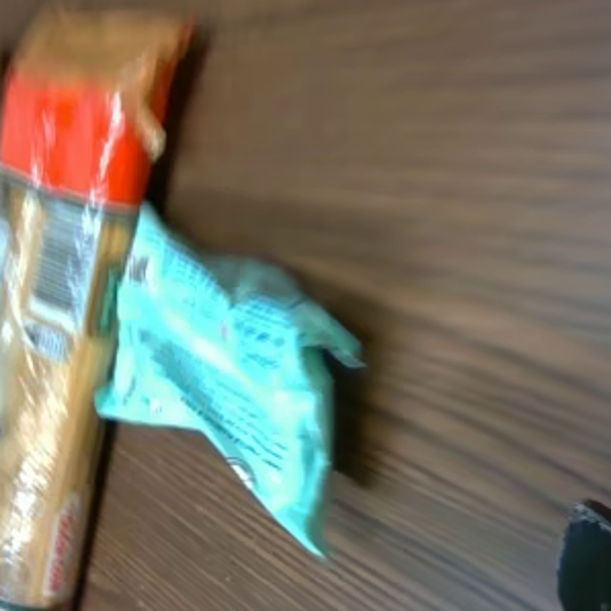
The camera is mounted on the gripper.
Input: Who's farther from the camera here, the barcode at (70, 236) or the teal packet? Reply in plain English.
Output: The barcode, I'd say.
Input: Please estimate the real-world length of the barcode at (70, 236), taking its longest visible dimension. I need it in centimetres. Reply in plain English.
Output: Maybe 4.5 cm.
